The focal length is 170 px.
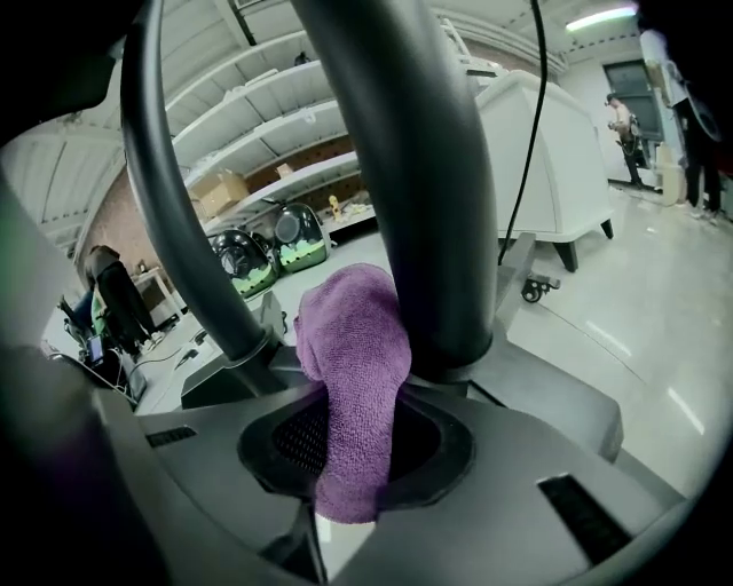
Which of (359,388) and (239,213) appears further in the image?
(239,213)

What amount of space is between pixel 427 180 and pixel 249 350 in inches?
7.68

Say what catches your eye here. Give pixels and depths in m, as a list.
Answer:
- post [430, 172]: 0.045 m

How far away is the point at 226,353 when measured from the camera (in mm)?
146

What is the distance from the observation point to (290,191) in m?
1.335

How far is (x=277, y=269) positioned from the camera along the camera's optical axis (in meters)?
1.088

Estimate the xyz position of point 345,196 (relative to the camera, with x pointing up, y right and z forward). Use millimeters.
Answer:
(1051, -199, 1708)

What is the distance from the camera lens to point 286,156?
1391 mm

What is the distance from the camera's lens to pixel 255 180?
145.9 cm

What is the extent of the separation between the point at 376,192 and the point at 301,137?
1.875 meters

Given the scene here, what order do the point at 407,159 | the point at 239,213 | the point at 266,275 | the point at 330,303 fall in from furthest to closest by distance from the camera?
the point at 239,213, the point at 266,275, the point at 330,303, the point at 407,159

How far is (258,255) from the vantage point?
921mm

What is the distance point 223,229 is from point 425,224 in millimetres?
2127

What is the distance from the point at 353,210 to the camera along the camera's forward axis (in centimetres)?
127.5

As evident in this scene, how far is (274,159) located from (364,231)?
1215 millimetres

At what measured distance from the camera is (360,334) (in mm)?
92

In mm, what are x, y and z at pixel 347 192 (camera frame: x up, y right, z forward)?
(1085, -174, 1694)

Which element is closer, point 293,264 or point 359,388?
point 359,388
